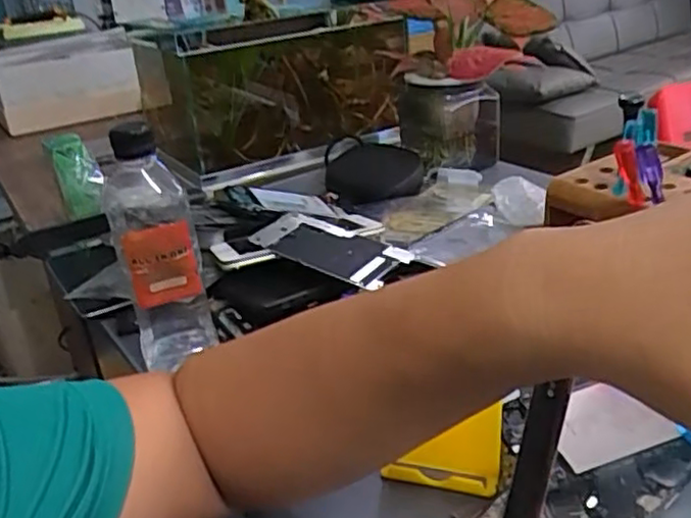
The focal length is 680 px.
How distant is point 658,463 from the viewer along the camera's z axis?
0.395m

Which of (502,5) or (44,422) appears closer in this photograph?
(44,422)

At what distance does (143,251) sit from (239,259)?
11.9cm

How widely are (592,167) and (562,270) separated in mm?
357

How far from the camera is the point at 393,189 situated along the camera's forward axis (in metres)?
0.764

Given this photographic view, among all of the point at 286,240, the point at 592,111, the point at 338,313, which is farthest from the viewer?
the point at 592,111

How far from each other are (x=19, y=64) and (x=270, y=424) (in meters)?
1.256

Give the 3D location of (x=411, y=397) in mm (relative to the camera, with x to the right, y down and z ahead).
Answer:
(26, 54, 267)

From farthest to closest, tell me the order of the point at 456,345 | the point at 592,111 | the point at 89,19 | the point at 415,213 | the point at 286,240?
the point at 592,111 > the point at 89,19 > the point at 415,213 > the point at 286,240 > the point at 456,345

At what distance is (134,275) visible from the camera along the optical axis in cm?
49.5

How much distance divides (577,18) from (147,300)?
8.010ft

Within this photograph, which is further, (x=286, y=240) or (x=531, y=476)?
(x=286, y=240)

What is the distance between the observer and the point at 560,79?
2.227 m

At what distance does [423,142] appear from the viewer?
898mm

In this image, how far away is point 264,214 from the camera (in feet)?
2.183

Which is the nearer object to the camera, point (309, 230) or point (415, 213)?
point (309, 230)

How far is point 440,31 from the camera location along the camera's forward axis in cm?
92.0

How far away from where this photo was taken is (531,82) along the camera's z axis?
2.140 meters

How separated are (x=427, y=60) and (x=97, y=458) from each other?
721 mm

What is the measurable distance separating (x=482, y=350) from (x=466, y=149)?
679 mm

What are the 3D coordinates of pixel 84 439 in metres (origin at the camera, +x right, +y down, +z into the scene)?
(-0.119, 0.083, 0.311)

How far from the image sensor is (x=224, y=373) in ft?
1.103

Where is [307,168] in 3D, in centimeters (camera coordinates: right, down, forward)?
(-5.2, -12.3, 93.2)
